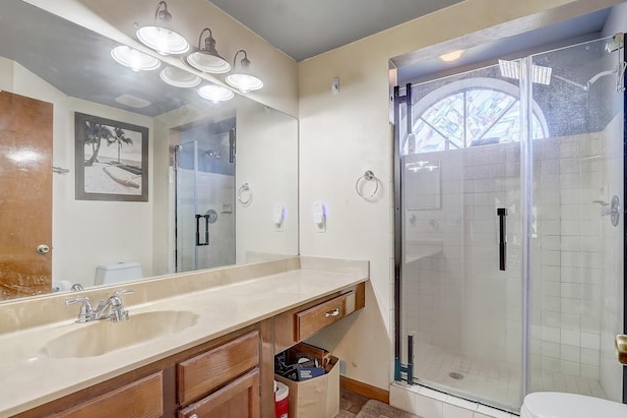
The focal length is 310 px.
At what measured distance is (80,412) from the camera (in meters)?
0.73

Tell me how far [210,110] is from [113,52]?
56cm

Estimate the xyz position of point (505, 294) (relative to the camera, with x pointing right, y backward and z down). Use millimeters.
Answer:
(1380, -2200, 614)

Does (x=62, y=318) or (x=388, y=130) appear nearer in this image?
(x=62, y=318)

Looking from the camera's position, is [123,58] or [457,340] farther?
[457,340]

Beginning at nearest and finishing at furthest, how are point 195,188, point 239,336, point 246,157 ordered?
1. point 239,336
2. point 195,188
3. point 246,157

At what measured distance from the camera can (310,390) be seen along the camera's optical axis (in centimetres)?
161

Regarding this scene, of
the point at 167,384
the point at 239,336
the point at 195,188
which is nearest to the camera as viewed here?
the point at 167,384

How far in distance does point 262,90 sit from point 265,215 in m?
0.87

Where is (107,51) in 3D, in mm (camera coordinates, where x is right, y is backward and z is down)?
(-913, -1354, -697)

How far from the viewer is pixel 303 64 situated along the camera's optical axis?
239 cm

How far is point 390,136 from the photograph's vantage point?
1993mm

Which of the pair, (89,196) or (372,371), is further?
(372,371)

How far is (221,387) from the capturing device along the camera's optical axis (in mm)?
1080

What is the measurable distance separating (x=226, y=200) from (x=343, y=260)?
89 centimetres

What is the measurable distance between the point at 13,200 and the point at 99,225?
1.00 ft

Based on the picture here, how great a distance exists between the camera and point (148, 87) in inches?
60.5

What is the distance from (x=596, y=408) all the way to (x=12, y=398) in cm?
186

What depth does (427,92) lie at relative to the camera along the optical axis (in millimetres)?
2134

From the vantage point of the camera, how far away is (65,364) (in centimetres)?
82

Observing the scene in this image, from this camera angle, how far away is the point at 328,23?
6.34 ft

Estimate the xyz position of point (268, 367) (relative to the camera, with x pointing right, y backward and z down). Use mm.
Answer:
(-188, -1280, 667)

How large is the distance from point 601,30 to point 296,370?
2920 mm
